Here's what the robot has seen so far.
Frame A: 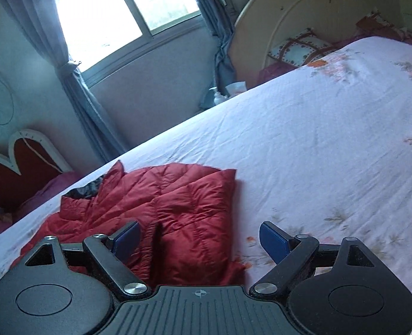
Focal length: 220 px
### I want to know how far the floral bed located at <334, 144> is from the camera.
10.9 inches from the camera.

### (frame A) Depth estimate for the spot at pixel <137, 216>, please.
11.4 inches from the camera.

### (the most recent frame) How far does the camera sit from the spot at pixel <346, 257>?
The camera is 2.6 inches from the spot at pixel <346, 257>.

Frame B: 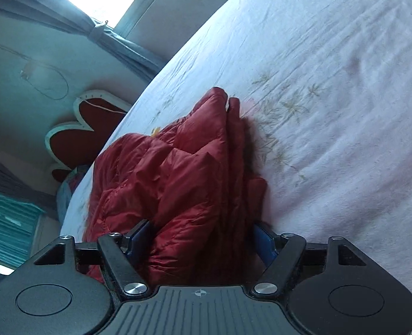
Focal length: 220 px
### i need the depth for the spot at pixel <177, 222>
I'd estimate 4.6 inches.

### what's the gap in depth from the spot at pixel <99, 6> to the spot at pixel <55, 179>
The spot at pixel <55, 179> is 41.0 inches farther back.

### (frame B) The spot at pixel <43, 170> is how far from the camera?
The depth is 79.8 inches.

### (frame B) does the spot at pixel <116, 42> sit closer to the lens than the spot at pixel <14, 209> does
yes

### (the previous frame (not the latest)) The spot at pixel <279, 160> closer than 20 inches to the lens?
yes

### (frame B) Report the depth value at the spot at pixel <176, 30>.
45.8 inches from the camera.

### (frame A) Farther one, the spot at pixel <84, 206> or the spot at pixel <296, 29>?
My answer is the spot at pixel <296, 29>.

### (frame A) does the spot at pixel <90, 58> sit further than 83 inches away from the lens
no

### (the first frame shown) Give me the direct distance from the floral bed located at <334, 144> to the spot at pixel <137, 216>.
It comes to 11.6 inches.

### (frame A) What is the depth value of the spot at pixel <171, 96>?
It's about 50.2 inches away.

